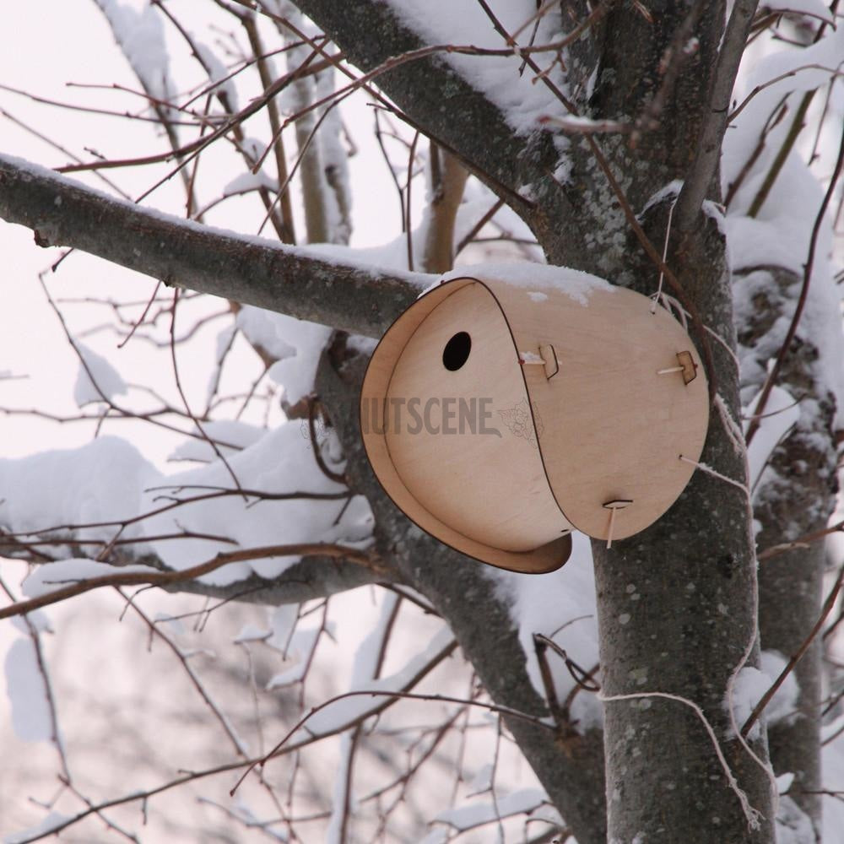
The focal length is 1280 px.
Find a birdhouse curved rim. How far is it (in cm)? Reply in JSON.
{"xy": [386, 467], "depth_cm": 98.1}
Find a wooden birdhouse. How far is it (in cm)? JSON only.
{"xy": [532, 415], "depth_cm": 84.7}
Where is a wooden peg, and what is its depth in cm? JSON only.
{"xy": [612, 515], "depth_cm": 88.1}
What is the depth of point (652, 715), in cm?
86.9
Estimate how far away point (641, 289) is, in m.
0.930
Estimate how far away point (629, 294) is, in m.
0.908
